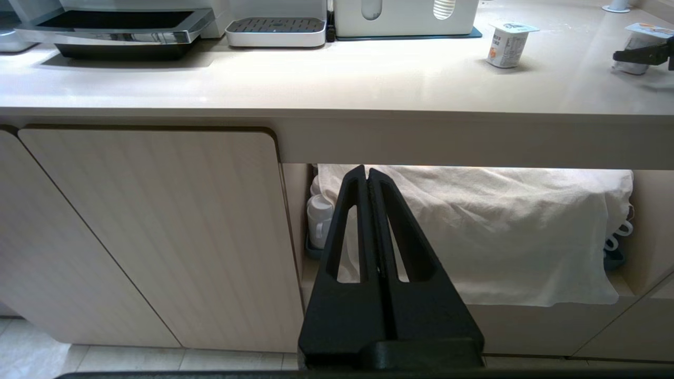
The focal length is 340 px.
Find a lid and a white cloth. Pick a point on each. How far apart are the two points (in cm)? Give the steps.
Lid: pixel (508, 27), depth ≈ 55.9 cm
White cloth: pixel (518, 224), depth ≈ 78.7 cm
Gap in the image plane ≈ 37.1 cm
Depth gap = 78.7 - 55.9 = 22.8 cm
Distance = √(gap in the image plane² + depth gap²) = √(37.1² + 22.8²) = 43.5 cm
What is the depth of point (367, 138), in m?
0.519
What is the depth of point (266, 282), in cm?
79.8
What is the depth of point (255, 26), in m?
0.668
